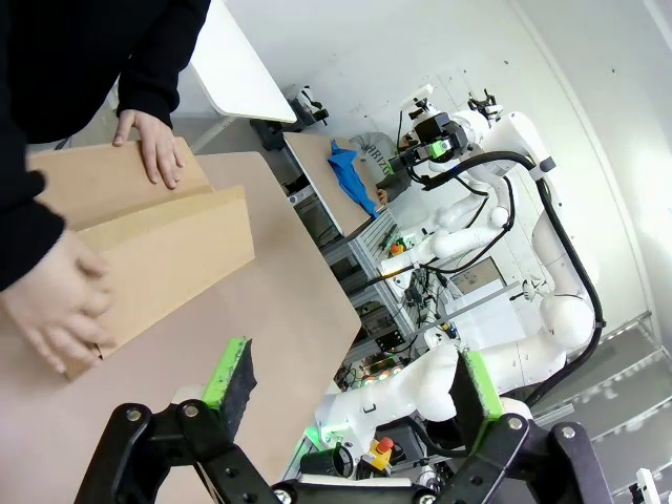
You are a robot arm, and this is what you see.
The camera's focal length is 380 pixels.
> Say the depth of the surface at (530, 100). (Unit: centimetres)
202.2 centimetres.
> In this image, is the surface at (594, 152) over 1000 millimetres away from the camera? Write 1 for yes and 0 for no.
1
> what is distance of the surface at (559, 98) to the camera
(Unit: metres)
1.932 metres.
